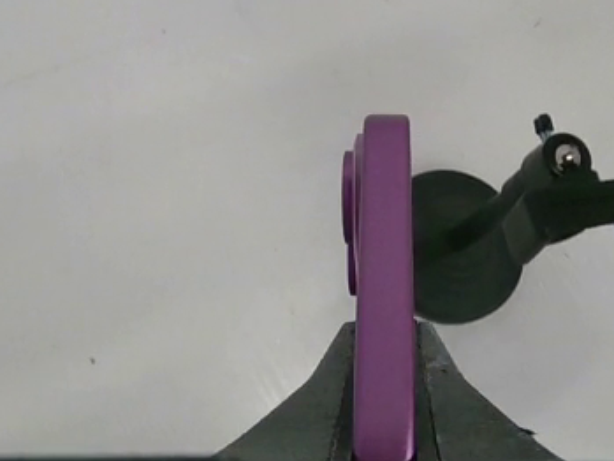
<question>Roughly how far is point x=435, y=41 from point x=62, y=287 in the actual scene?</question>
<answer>0.325 metres</answer>
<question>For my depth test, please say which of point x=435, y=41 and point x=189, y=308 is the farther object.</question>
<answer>Point x=435, y=41</answer>
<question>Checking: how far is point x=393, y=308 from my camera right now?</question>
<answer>0.095 metres</answer>
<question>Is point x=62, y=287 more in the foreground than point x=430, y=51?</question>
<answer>Yep</answer>
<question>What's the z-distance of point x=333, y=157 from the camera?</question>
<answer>0.498 metres</answer>
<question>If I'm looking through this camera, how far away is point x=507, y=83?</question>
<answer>0.540 metres</answer>
